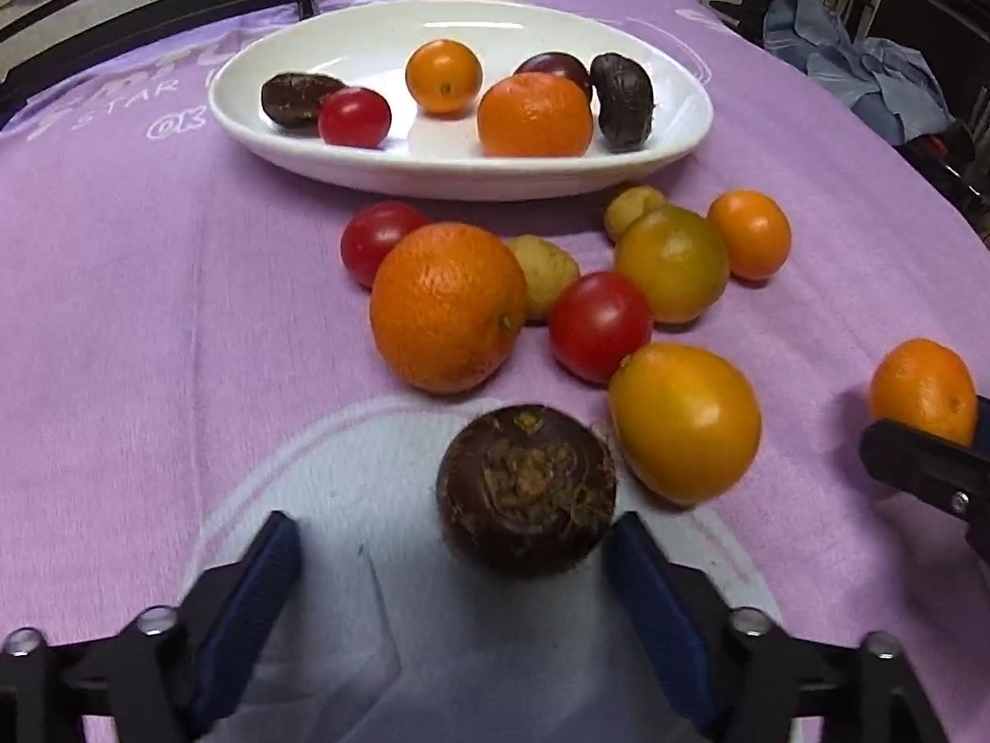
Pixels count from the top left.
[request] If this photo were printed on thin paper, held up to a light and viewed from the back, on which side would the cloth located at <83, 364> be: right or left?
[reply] right
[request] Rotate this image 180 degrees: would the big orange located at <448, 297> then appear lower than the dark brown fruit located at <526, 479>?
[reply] yes
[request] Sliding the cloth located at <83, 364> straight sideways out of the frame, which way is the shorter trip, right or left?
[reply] left
